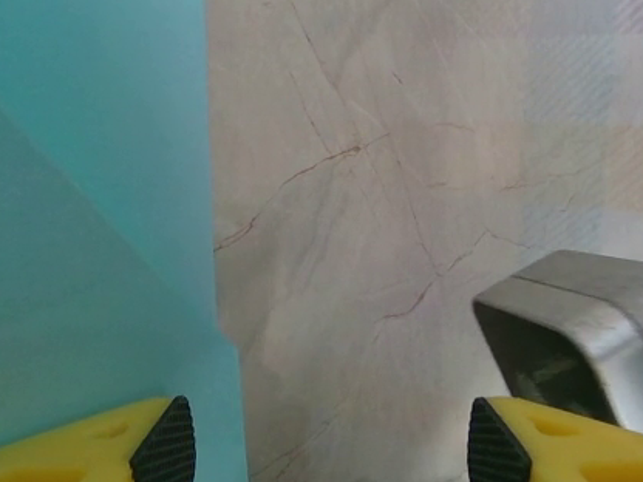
In this picture, how far from the camera is point (x=350, y=405)? A rough figure will do.
=> 0.15 meters
What distance separates point (x=291, y=286) from the camera? A rough figure will do.
=> 0.13 meters
From this vantage point, how far off is point (x=23, y=145)? A rough figure will do.
=> 0.08 meters
Next: point (x=614, y=315) or point (x=350, y=465), which is closer to the camera?
=> Point (x=614, y=315)
